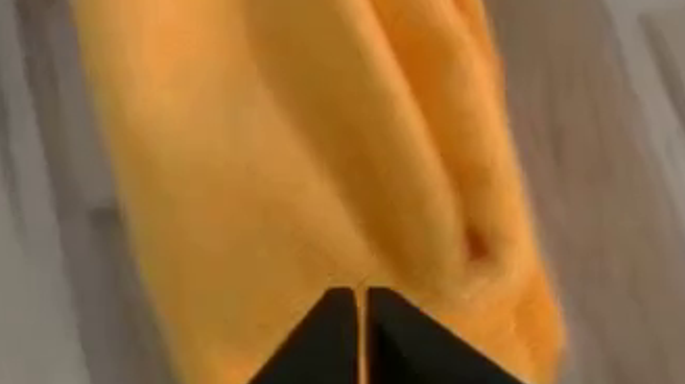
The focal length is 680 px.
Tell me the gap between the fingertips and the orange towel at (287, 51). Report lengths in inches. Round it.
4

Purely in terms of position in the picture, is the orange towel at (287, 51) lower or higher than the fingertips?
higher

